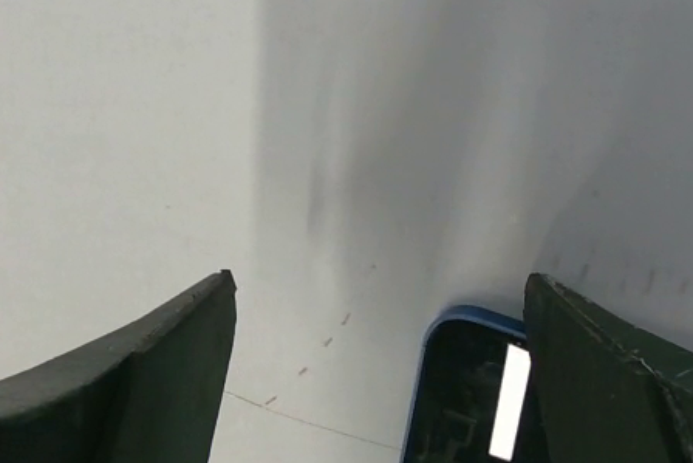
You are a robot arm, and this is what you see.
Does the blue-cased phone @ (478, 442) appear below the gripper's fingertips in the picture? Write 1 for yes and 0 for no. 1
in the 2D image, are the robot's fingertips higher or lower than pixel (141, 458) higher
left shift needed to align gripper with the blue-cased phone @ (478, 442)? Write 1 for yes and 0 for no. 0
